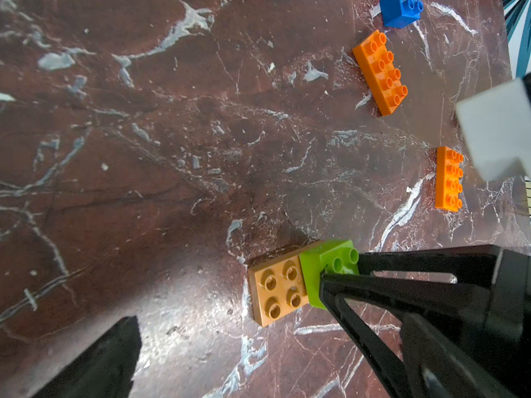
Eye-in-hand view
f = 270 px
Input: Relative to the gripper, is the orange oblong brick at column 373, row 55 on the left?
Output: no
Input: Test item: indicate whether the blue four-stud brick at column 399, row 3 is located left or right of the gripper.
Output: I'm going with right.
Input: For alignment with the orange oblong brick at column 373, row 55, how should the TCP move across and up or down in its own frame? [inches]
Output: The in-plane displacement from the gripper axis to the orange oblong brick at column 373, row 55 amounts to 3.5 in right and 2.7 in up.
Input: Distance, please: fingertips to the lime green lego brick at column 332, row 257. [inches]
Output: That's about 3.0 in.
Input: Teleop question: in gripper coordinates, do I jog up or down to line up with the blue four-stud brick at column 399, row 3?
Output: In the tool frame, the vertical direction toward the blue four-stud brick at column 399, row 3 is up.
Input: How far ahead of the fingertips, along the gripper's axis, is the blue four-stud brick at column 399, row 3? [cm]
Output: Approximately 21.9 cm.
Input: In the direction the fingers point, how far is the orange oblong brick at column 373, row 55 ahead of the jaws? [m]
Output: 0.187 m ahead.
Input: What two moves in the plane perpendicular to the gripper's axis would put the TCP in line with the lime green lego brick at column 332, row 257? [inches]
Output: The gripper should go 1.5 in right and 1.0 in down.
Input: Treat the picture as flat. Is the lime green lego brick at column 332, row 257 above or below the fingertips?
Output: The lime green lego brick at column 332, row 257 appears above the fingertips in the picture.
